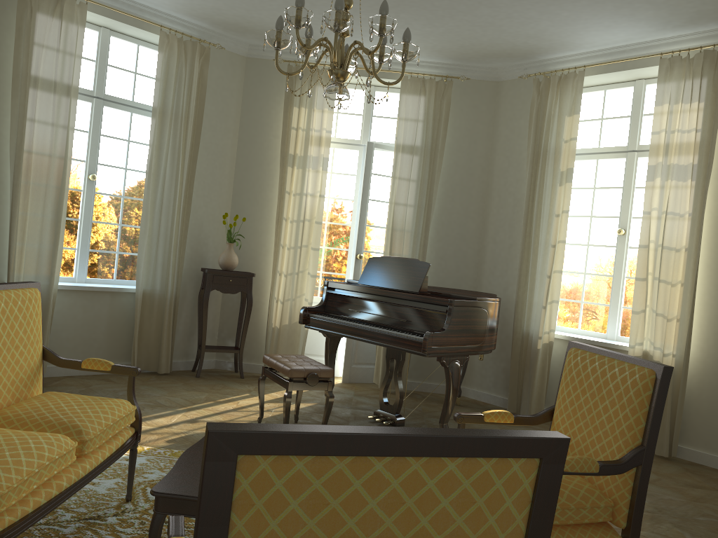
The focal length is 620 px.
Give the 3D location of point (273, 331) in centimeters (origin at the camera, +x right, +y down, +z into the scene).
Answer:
(-93, 68, 671)

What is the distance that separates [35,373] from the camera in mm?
3102

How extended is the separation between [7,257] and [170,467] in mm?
2877

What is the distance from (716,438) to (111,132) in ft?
20.3

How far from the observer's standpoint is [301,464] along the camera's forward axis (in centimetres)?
103

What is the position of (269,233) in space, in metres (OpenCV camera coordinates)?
(-1.00, -0.39, 6.93)

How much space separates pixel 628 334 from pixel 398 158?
2915 millimetres

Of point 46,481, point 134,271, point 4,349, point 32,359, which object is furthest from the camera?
point 134,271

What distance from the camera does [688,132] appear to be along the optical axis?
17.0ft

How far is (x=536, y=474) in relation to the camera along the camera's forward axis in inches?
45.8

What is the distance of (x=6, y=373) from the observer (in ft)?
9.35

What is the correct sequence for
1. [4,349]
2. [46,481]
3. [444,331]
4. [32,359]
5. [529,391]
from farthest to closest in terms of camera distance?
[529,391]
[444,331]
[32,359]
[4,349]
[46,481]

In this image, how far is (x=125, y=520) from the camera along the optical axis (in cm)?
300

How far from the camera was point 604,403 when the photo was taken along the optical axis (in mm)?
2667

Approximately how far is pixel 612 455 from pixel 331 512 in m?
1.87

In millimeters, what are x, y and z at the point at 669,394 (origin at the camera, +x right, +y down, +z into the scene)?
(2566, 1033, 5130)

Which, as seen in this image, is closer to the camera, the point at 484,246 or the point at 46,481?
the point at 46,481

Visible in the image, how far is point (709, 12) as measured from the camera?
4889 mm

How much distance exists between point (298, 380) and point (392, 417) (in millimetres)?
1106

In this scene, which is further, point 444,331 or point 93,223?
point 93,223

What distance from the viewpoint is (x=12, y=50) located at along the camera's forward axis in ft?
17.5

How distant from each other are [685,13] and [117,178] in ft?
17.6

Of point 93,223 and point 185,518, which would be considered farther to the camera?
point 93,223
